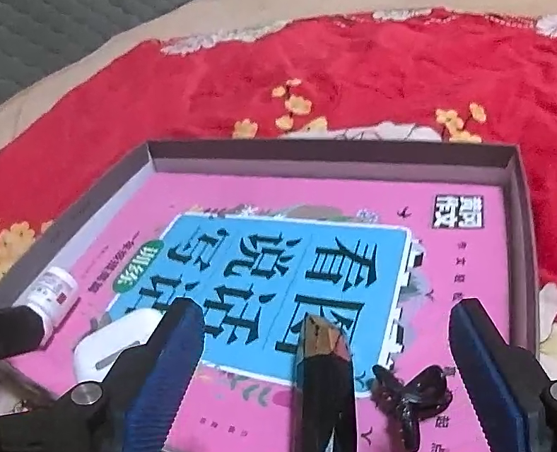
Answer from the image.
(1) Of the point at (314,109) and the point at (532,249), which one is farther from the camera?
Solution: point at (314,109)
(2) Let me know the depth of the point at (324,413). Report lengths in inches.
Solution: 6.0
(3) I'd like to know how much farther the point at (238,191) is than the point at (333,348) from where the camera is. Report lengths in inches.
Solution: 5.9
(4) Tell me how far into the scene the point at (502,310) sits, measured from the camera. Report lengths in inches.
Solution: 7.4
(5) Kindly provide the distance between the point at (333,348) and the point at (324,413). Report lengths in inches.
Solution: 1.2
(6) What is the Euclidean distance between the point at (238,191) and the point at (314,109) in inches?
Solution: 4.6
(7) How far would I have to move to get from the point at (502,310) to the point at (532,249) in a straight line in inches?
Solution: 1.3
